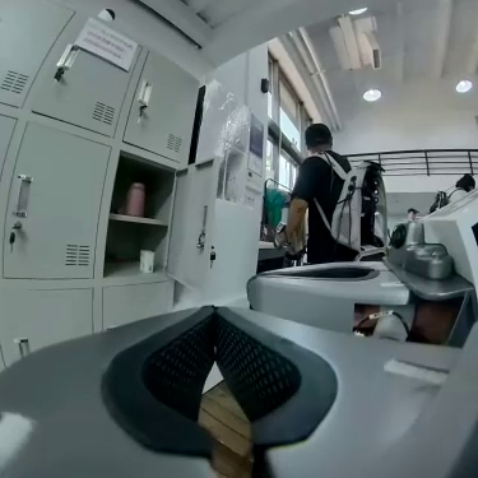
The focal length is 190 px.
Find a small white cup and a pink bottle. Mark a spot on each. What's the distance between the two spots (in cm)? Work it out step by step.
Small white cup: at (145, 261), depth ≈ 70.7 cm
Pink bottle: at (135, 199), depth ≈ 72.3 cm
Gap in the image plane ≈ 24.7 cm
Depth gap = 72.3 - 70.7 = 1.6 cm
Total distance = sqrt(gap in the image plane^2 + depth gap^2) = sqrt(24.7^2 + 1.6^2) = 24.8 cm
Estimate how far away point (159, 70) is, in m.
0.67
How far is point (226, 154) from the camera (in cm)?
104.0
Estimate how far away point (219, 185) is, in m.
1.00
